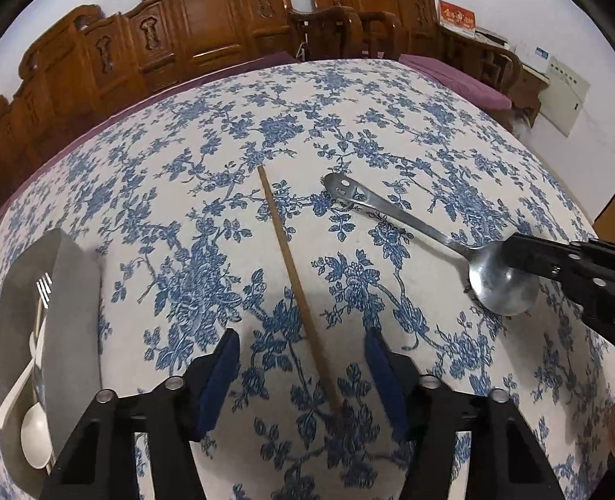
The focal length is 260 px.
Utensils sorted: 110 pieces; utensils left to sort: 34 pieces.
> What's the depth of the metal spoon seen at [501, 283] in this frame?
123 mm
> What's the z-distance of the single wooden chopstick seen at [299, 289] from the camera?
152 mm
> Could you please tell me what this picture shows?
It shows a table with eating utensils on it, seen from a camera mounted just behind a black gripper.
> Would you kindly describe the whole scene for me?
A thin wooden stick lies in the middle of a patterned tabletop, with a metal spoon to its right and a grey container of utensils at the left edge. Black gripper parts reach in from the bottom, and another dark mechanical part is at the right edge. Carved wooden furniture stands in the background.
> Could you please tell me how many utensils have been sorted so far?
So far, 110 pieces have been sorted.
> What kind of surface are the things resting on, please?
They are on a table covered with a white and blue floral cloth.
